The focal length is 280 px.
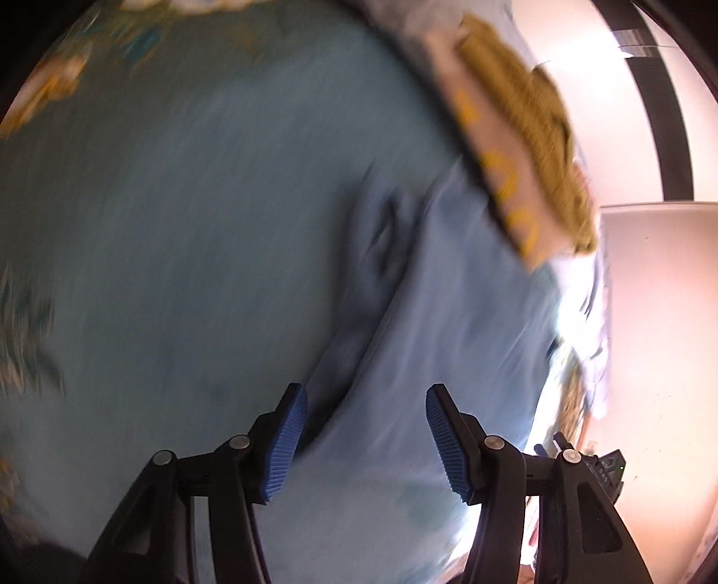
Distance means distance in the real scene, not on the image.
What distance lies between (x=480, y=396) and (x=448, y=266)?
0.411 feet

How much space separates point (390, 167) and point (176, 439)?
0.648 ft

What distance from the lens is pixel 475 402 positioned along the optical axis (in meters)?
0.224

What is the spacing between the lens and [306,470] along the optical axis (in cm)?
14.0

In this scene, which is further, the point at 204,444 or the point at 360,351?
the point at 360,351

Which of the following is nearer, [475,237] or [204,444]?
[204,444]

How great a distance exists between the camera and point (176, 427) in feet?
0.325

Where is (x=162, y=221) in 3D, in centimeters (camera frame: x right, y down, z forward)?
(-8.7, -3.9, 9.4)

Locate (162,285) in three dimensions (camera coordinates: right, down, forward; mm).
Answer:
(-85, -10, 97)

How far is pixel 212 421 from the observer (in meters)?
0.110

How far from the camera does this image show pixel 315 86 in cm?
12.7

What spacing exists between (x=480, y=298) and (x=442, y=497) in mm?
191

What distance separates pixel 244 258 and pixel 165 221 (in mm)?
43

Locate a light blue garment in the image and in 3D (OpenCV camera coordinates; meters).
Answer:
[449,315], at (0.065, 0.004, 0.194)

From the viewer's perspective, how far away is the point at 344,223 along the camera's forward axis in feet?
0.481

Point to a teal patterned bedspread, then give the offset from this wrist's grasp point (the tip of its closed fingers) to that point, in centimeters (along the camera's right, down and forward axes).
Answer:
(180,225), offset (-7.9, -7.2, -3.2)

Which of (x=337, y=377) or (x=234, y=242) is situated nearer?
(x=234, y=242)

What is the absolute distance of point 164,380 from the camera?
0.320ft

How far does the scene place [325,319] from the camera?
0.472 ft
